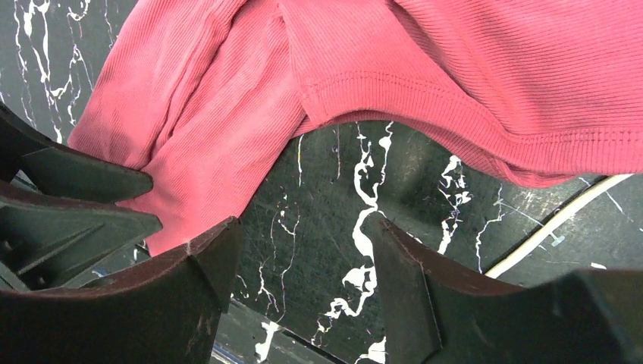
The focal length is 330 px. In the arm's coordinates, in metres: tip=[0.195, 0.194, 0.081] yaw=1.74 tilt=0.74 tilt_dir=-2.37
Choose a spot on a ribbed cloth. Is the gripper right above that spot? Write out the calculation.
Ribbed cloth: pixel (507, 76)
Spot straight below the gripper: (359, 185)
Gap right in the image ≈ 0.074 m
Gap up in the image ≈ 0.065 m
Image right, in the arm's axes = (cos(yaw), sin(yaw)) = (cos(1.74), sin(1.74)) = (-0.168, 0.986)
Image up, in the arm's axes = (-sin(yaw), cos(yaw)) = (-0.986, -0.168)
Move = gap right × image right + gap up × image up = 0.074 × (-0.168, 0.986) + 0.065 × (-0.986, -0.168) = (-0.077, 0.062) m
New position = tip + move = (0.195, 0.194) + (-0.077, 0.062) = (0.118, 0.256) m
Distance to move = √((-0.077)² + 0.062²) = 0.099 m
Lined up (within 0.02 m)? 0.099 ≥ 0.02, so no
